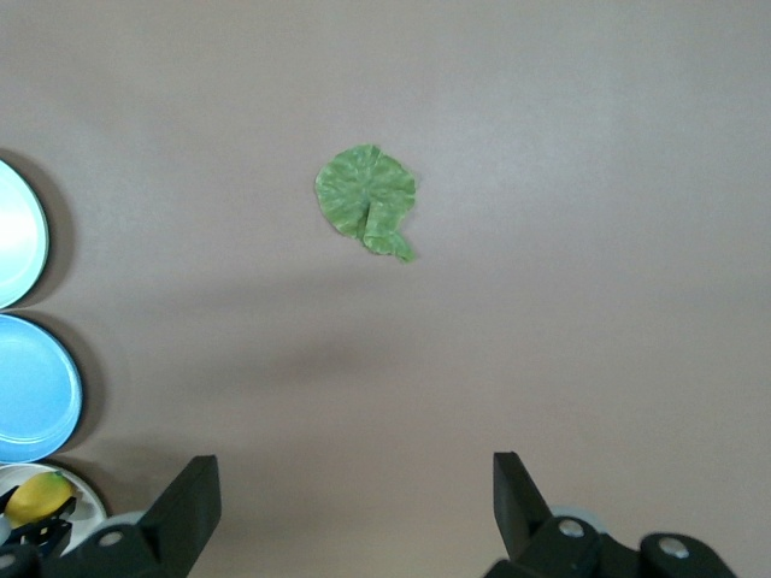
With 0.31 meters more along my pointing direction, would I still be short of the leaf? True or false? True.
